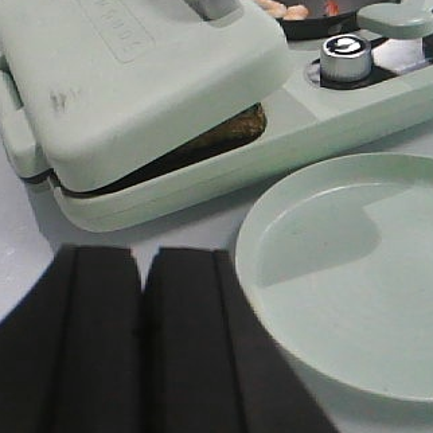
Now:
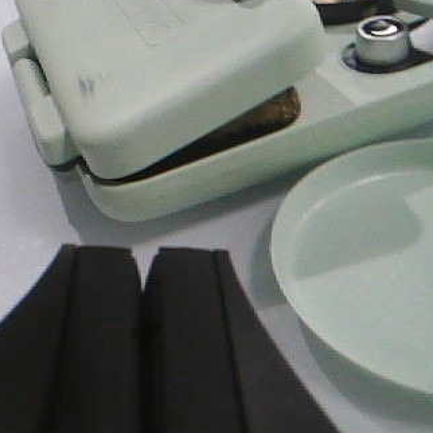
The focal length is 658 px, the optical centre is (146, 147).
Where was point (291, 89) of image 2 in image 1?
[257, 105]
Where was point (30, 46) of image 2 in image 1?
[3, 58]
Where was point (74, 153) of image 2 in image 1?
[45, 167]
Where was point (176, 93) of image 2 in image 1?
[147, 108]
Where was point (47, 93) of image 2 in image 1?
[19, 106]
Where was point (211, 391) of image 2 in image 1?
on the gripper
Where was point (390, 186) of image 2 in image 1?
[351, 197]
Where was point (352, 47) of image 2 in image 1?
[318, 64]
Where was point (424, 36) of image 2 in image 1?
[386, 54]
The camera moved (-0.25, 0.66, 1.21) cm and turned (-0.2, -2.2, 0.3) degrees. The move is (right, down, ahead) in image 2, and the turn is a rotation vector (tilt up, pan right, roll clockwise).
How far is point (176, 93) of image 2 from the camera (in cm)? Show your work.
Match in image 1: (147, 108)
Lens distortion: small
With the camera's turn undone = (147, 108) rotated by (0.2, 2.2, -0.3) degrees = (172, 106)
Disparity in y = 106 - 93 = 13 px
Pixels from centre = 106 - 147 = -41 px
Depth = (focal length · move down - pixels from centre · move ahead) / disparity = (658 · 0.66 - (-41) · 1.21) / 13 = (434.28 - (-49.61)) / 13 = 483.89 / 13 = 37.2 cm
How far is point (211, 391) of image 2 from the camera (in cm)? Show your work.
Match in image 1: it moves with the camera, so can't triangulate
Estimated depth ≈ 7.8 cm
